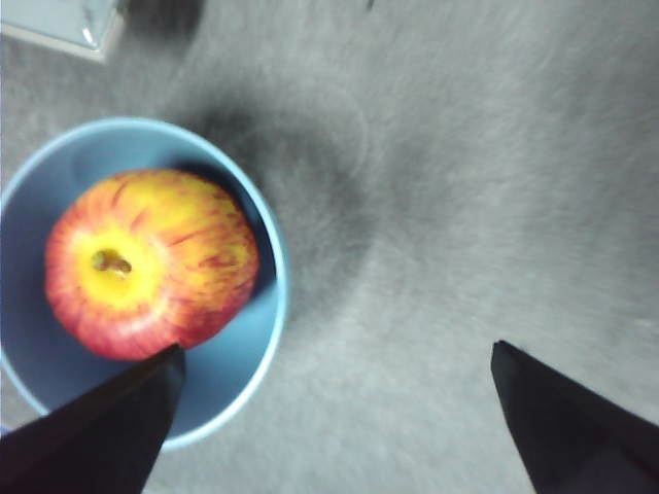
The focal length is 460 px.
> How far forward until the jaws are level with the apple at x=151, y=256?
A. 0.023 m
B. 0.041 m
B
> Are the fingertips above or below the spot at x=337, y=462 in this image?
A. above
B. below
A
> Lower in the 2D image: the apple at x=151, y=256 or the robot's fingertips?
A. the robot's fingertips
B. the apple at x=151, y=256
A
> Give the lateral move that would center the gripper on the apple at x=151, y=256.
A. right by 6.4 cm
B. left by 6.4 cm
B
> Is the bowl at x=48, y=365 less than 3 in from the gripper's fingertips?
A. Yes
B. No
B
